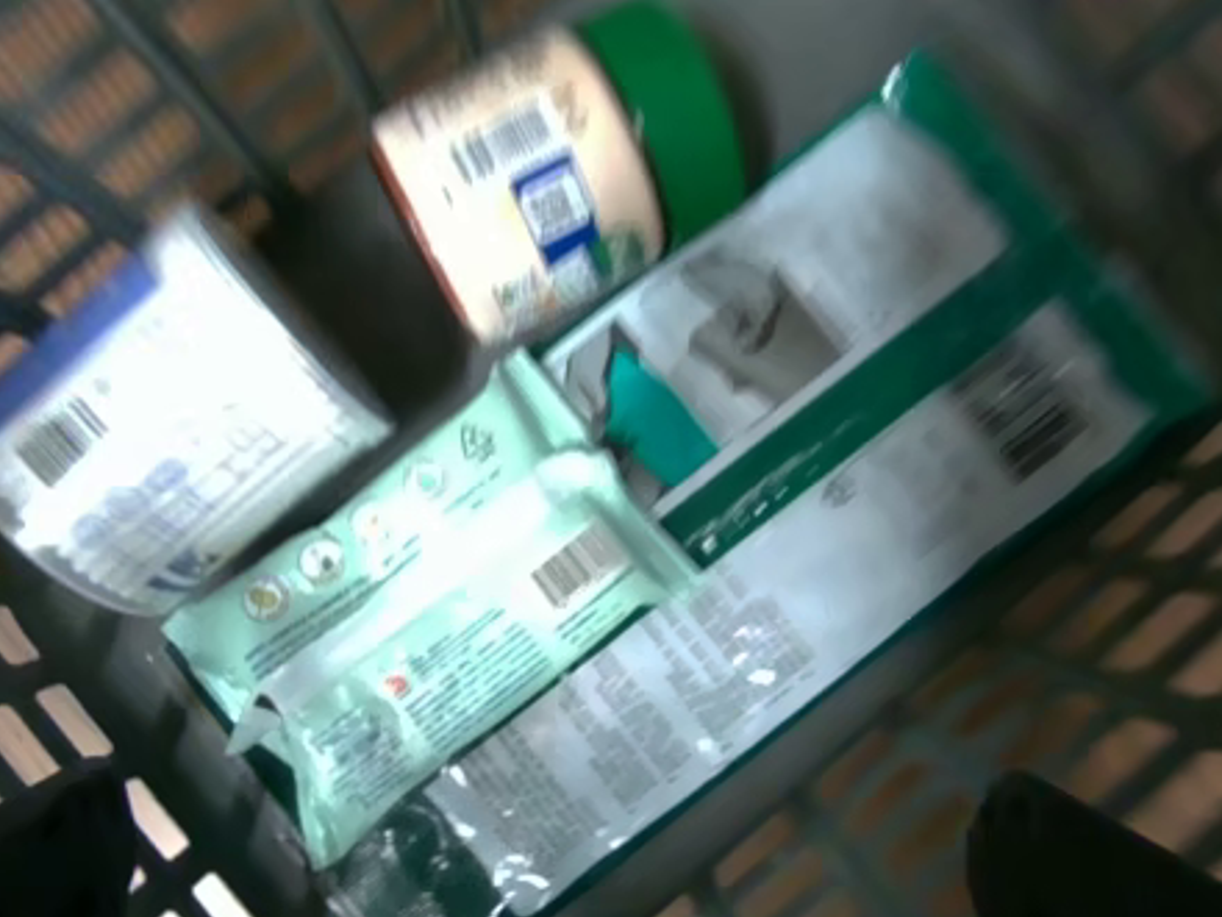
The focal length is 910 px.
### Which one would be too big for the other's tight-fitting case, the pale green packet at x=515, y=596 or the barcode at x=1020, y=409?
the pale green packet

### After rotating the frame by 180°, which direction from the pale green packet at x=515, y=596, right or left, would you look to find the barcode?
left

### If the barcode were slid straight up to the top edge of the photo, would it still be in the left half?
no

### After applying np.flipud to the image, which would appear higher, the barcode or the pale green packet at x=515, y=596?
the pale green packet

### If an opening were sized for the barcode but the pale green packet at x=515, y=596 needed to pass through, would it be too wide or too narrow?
too narrow

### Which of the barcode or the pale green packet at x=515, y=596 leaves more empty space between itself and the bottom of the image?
the barcode

